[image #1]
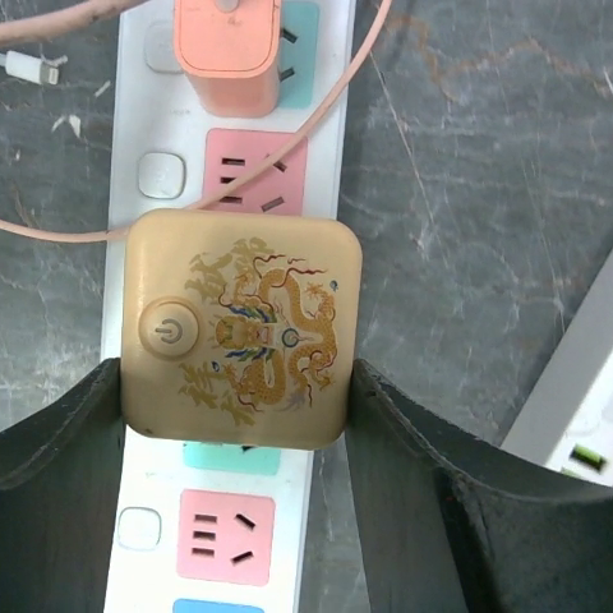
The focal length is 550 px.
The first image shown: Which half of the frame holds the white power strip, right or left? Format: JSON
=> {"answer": "left"}
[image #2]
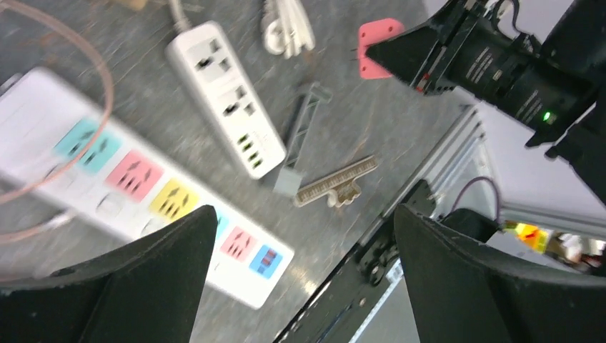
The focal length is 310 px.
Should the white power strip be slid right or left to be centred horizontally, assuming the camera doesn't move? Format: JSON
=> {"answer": "right"}
